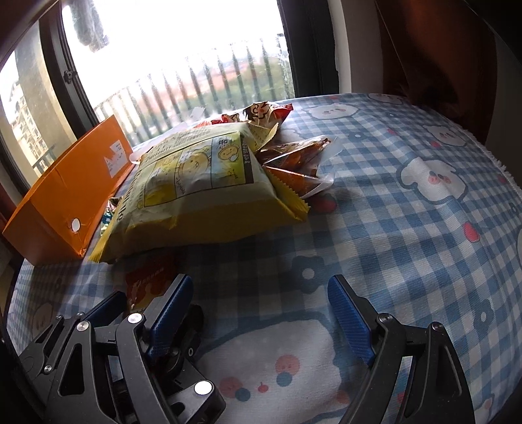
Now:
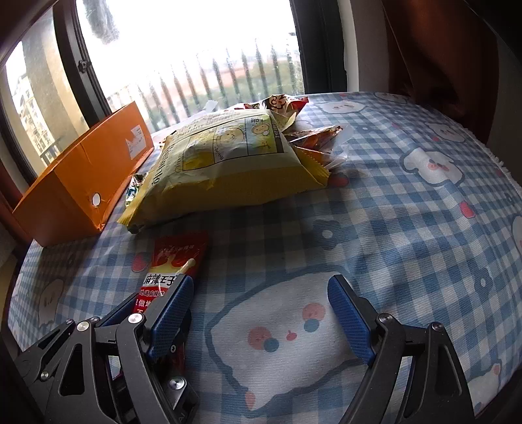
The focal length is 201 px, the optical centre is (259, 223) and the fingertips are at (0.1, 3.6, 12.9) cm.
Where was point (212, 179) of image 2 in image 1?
[174, 217]
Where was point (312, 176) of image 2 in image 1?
[288, 210]
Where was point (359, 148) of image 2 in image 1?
[350, 161]
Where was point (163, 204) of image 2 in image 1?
[129, 241]
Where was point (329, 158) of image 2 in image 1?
[312, 182]
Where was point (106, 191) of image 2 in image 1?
[86, 215]
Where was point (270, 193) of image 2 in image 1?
[240, 231]
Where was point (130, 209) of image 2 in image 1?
[101, 244]
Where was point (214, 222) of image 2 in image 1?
[186, 257]
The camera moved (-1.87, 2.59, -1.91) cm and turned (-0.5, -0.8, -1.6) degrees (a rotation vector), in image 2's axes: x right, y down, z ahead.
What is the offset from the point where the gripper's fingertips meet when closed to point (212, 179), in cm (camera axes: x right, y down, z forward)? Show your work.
Match in image 1: (174, 217)
Lens distortion: small
With the camera's turn undone = (174, 217) rotated by (0.5, 0.8, 1.6) degrees = (177, 213)
Parallax in x = 177 - 212 = -35 px
Pixels from centre = 177 - 259 = -82 px
Depth = (focal length * move right - pixels from centre * move ahead) / parallax = (201 * (-1.87) - (-82) * (-1.91)) / (-35) = (-375.87 - 156.62) / (-35) = -532.49 / (-35) = 15.2 cm
Right of the camera ≈ -3.7 cm
Down from the camera ≈ -3.4 cm
From the fingertips = (right, down, depth) - fingertips = (-3.7, -3.4, 15.2) - (0.1, 3.6, 12.9) = (-3.8, -7.0, 2.3) cm
Between the fingers? no
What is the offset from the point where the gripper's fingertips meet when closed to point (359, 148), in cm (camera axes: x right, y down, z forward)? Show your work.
Match in image 1: (350, 161)
Lens distortion: too large to triangulate
Depth ≈ 21.8 cm
Right of the camera ≈ 12.4 cm
Down from the camera ≈ -9.4 cm
From the fingertips = (right, down, depth) - fingertips = (12.4, -9.4, 21.8) - (0.1, 3.6, 12.9) = (12.3, -13.0, 8.9) cm
Between the fingers? no
